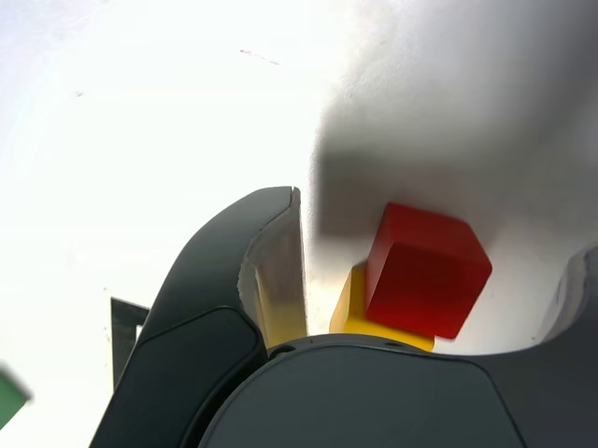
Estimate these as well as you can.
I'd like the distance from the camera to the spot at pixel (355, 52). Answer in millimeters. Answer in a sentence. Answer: The spot at pixel (355, 52) lies at roughly 150 millimeters from the camera.
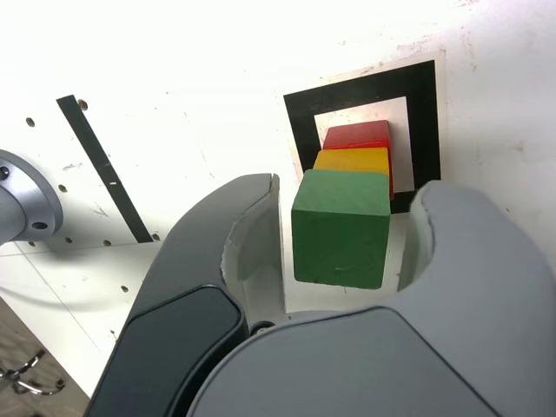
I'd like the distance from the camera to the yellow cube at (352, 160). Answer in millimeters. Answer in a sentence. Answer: The yellow cube at (352, 160) lies at roughly 187 millimeters from the camera.
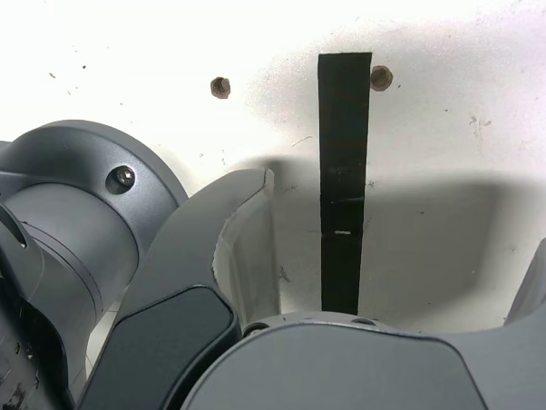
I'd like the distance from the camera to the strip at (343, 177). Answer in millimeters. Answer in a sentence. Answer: The strip at (343, 177) lies at roughly 159 millimeters from the camera.
